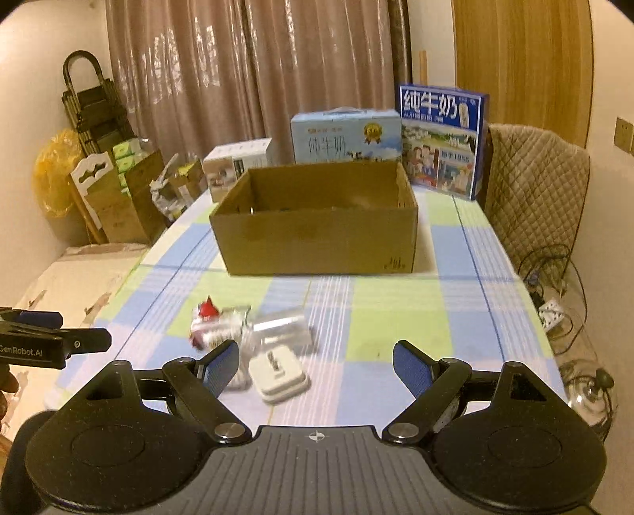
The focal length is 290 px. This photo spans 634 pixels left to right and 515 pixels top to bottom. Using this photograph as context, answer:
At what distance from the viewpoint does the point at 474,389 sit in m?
0.081

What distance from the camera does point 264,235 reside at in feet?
1.532

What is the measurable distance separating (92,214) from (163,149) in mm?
730

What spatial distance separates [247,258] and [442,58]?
822mm

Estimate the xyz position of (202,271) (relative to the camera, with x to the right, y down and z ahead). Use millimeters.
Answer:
(-224, -6, 555)

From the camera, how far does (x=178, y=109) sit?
1.477m

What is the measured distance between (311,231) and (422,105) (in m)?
0.467

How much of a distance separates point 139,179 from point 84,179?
15.94 inches

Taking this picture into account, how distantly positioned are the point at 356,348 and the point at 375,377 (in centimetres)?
5.3

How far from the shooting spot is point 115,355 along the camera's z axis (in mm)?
399

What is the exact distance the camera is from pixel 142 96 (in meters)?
1.448

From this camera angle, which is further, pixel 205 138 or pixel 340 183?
pixel 205 138

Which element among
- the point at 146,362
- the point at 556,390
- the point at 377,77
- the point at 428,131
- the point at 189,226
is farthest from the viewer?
the point at 377,77

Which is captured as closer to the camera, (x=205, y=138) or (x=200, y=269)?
(x=200, y=269)

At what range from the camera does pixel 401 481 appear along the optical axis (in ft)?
0.138

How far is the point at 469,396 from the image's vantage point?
0.081m

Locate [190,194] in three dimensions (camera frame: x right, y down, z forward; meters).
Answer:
(-0.564, -0.358, 1.211)

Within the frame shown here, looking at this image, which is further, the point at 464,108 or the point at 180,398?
the point at 464,108

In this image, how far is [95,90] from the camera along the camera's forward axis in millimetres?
1240

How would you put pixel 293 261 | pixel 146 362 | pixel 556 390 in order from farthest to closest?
pixel 293 261, pixel 146 362, pixel 556 390

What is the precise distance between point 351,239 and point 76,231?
1.652m

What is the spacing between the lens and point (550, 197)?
0.680 meters

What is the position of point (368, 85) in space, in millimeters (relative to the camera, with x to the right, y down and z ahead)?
(269, -988, 1310)
